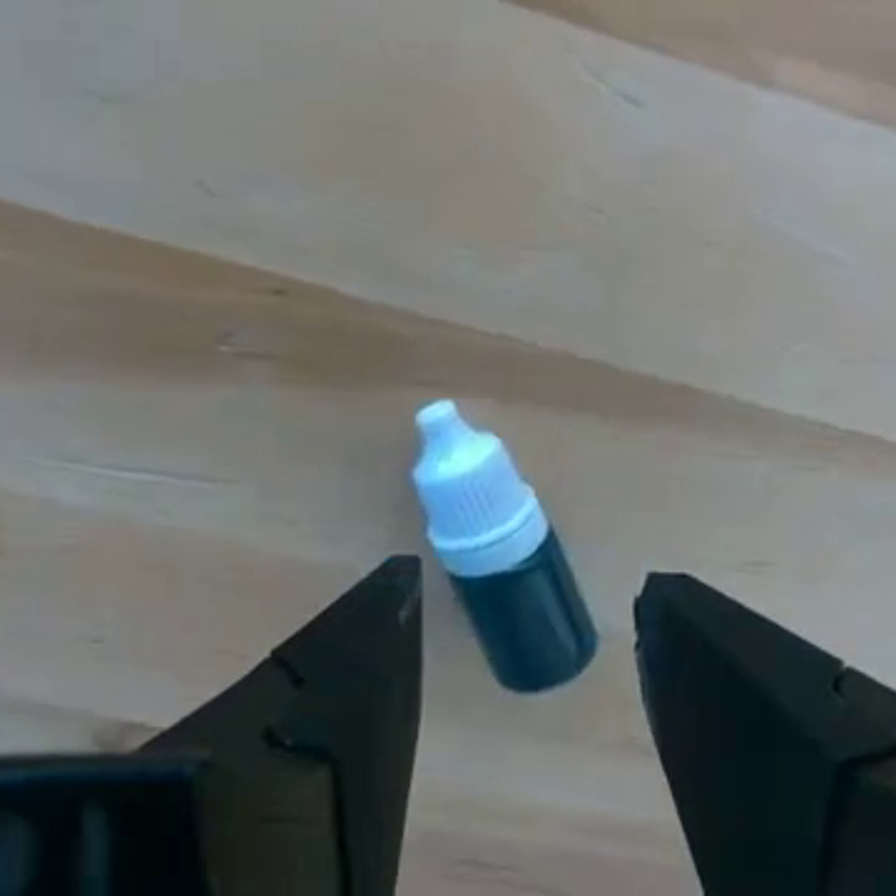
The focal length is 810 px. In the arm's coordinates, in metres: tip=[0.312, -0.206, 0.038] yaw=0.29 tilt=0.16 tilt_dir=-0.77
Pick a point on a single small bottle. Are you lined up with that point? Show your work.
Single small bottle: pixel (506, 573)
Going straight down, the gripper lands at: (512, 492)
Gap right in the picture ≈ -0.001 m
Gap up in the picture ≈ -0.013 m
Picture right, in the arm's axes = (cos(yaw), sin(yaw)) = (cos(0.29), sin(0.29)) = (0.958, 0.286)
Picture up, in the arm's axes = (-sin(yaw), cos(yaw)) = (-0.286, 0.958)
Move = gap right × picture right + gap up × picture up = -0.001 × (0.958, 0.286) + (-0.013) × (-0.286, 0.958) = (0.003, -0.013) m
Target = tip + move = (0.312, -0.206) + (0.003, -0.013) = (0.315, -0.219) m
Length of the move = √(0.003² + (-0.013)²) = 0.013 m
Lined up (within 0.02 m)? 0.013 < 0.02, so yes
